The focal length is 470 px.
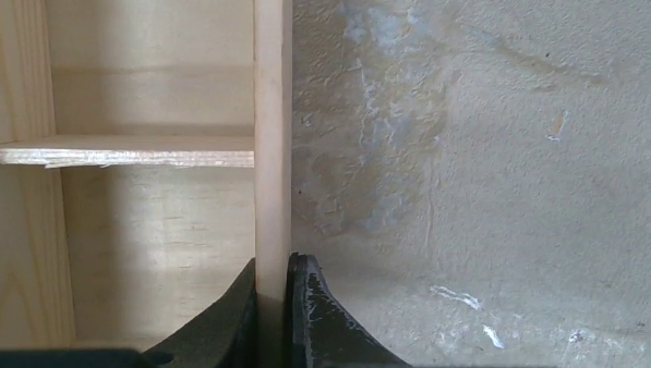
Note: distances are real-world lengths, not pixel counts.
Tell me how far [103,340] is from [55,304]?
0.02 metres

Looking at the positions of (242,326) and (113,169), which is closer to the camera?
(242,326)

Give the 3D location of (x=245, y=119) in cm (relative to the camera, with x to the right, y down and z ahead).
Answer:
(-2.7, -2.2, 15.6)

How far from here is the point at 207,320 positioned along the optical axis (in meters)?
0.09

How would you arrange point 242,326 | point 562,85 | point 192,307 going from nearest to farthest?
point 242,326, point 562,85, point 192,307

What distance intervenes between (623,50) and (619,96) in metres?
0.01

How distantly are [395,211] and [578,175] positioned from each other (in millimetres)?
57

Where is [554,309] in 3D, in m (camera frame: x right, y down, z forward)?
(0.075, 0.041, 0.156)

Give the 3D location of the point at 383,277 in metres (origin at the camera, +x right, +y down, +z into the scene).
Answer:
(0.020, 0.032, 0.162)

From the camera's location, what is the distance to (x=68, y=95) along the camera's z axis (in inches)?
6.19

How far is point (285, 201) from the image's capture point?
10.9 centimetres

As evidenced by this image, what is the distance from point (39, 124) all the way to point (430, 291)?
0.465ft

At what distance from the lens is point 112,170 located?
0.16 m

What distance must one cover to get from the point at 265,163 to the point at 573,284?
0.11m

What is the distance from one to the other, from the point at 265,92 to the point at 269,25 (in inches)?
0.55

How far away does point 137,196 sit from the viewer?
0.534 ft

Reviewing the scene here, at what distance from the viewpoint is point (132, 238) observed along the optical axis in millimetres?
166

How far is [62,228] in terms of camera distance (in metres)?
0.16

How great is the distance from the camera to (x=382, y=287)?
16.3 centimetres

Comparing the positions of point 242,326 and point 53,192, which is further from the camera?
point 53,192

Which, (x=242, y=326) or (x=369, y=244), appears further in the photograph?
(x=369, y=244)

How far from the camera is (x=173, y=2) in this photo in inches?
5.94

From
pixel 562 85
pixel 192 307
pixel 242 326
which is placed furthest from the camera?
pixel 192 307
